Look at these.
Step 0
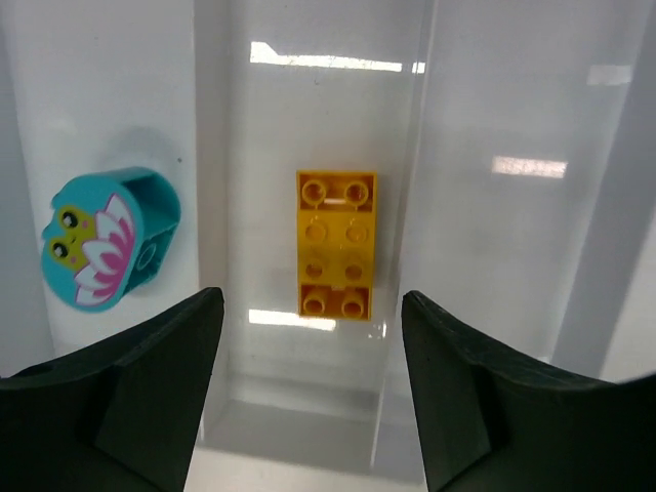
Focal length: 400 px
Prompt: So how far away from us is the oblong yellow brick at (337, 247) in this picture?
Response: ~16.0 cm

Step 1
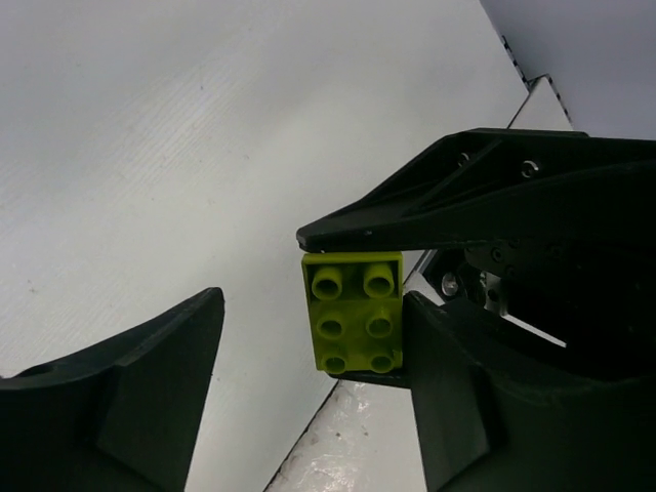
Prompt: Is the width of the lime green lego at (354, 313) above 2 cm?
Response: yes

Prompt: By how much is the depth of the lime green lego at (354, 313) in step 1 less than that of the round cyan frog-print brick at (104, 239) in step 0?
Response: 2.7 cm

